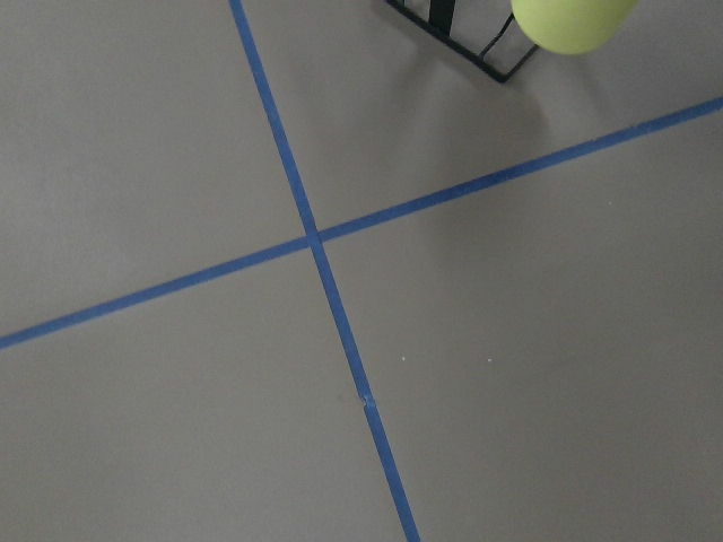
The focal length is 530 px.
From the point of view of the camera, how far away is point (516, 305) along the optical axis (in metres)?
0.415

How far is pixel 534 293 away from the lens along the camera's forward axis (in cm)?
41.5

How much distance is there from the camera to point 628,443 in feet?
1.317

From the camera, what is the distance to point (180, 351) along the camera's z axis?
0.426m

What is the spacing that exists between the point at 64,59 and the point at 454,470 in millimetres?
475

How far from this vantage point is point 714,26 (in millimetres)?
424

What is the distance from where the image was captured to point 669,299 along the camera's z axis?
408 mm

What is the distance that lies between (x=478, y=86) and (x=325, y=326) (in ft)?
0.764

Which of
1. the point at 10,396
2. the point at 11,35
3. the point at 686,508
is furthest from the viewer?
the point at 11,35

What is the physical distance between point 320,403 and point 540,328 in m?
0.183

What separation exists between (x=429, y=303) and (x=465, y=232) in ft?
0.211

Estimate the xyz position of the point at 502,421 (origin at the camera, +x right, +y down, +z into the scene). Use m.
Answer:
(0.109, 0.115, 0.408)

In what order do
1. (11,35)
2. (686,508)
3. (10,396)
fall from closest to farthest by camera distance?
1. (686,508)
2. (10,396)
3. (11,35)

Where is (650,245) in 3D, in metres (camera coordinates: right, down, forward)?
(0.226, -0.022, 0.413)

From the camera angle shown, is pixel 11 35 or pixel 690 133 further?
pixel 11 35

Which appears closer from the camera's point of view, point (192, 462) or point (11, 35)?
point (192, 462)

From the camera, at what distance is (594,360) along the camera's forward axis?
40.8 centimetres

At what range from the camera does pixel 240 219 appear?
1.419ft

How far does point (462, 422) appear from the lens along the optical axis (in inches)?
16.12

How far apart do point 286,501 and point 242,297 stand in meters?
0.165

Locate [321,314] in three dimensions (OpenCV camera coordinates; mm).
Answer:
(-33, 32, 422)

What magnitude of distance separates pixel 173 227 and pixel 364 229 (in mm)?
158

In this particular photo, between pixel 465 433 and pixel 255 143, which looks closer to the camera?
pixel 465 433
